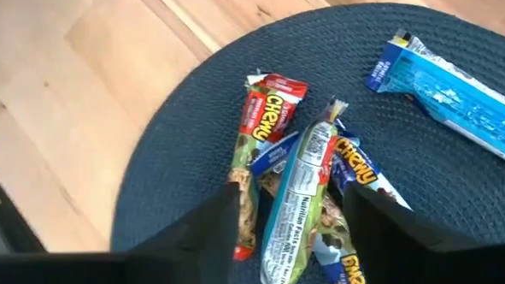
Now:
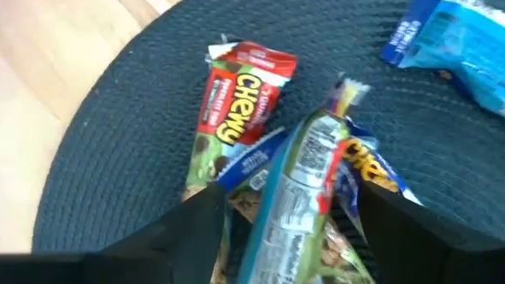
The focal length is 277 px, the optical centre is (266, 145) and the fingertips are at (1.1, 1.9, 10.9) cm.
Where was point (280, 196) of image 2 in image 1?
[295, 171]
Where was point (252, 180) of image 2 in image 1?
[275, 167]
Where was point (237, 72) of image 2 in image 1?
[267, 93]
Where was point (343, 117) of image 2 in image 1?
[333, 122]
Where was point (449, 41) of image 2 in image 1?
[407, 76]
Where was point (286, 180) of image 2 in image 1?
[298, 161]
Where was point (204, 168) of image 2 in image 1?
[244, 156]
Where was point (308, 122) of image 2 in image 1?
[312, 126]
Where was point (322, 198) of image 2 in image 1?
[321, 174]
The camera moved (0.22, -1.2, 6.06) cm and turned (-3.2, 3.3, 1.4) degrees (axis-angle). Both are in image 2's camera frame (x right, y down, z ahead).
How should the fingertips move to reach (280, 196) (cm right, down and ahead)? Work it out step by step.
Match in image 1: (295, 171)
Lens distortion: small
Corrected for the turn = (295, 171) rotated by (3.2, -3.3, -1.4) degrees = (279, 155)
Disparity in y = 155 - 196 = -41 px
Pixels from centre = 155 - 145 = 10 px
Depth = (focal length × move down - pixels from centre × move ahead) / disparity = (277 × (-1.2) - 10 × 6.06) / (-41) = (-332.4 - 60.6) / (-41) = -393 / (-41) = 9.6 cm
Right of the camera = (x - centre x) × depth / focal length = (280 - 266) × 9.6 / 277 = 0.5 cm
Down from the camera = (y - centre y) × depth / focal length = (196 - 145) × 9.6 / 277 = 1.8 cm
From the fingertips = (right, down, depth) - fingertips = (0.5, 1.8, 9.6) - (1.1, 1.9, 10.9) = (-0.6, -0.1, -1.3) cm
If I closed now, would that point be between the fingertips? yes
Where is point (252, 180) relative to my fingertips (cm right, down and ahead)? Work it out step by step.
Match in image 1: (275, 167)
Lens distortion: small
Corrected for the turn = (275, 167) rotated by (3.2, -3.3, -1.4) degrees = (259, 151)
Disparity in y = 151 - 180 = -29 px
Pixels from centre = 151 - 145 = 6 px
Depth = (focal length × move down - pixels from centre × move ahead) / disparity = (277 × (-1.2) - 6 × 6.06) / (-29) = (-332.4 - 36.36) / (-29) = -368.76 / (-29) = 12.7 cm
Right of the camera = (x - centre x) × depth / focal length = (252 - 266) × 12.7 / 277 = -0.6 cm
Down from the camera = (y - centre y) × depth / focal length = (180 - 145) × 12.7 / 277 = 1.6 cm
From the fingertips = (right, down, depth) - fingertips = (-0.6, 1.6, 12.7) - (1.1, 1.9, 10.9) = (-1.7, -0.3, 1.8) cm
If I closed now, would that point be between the fingertips? no
